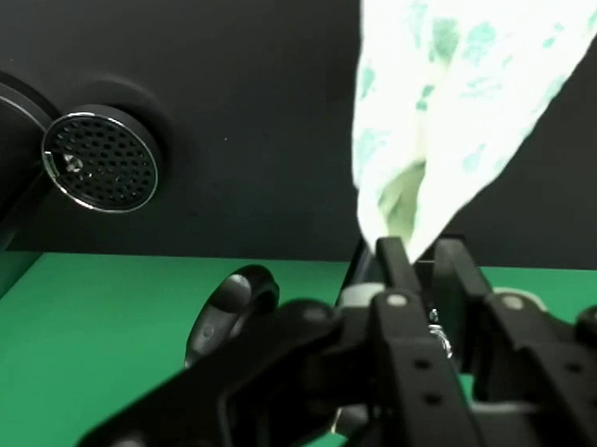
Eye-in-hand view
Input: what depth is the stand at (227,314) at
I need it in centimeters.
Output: 30.1 centimeters
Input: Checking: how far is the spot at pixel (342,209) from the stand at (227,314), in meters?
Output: 0.221 meters
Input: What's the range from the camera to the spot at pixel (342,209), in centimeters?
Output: 50.0 centimeters
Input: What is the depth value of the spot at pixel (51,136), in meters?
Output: 0.444 meters
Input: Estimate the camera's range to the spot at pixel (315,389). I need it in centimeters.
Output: 12.1 centimeters
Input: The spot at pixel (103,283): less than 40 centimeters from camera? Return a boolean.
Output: false
